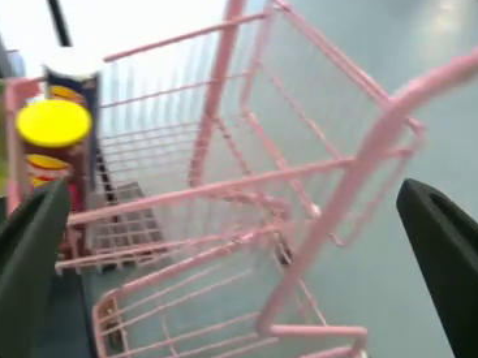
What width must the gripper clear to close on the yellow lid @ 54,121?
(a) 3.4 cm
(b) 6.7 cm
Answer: b
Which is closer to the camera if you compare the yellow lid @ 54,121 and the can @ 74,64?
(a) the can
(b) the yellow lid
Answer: b
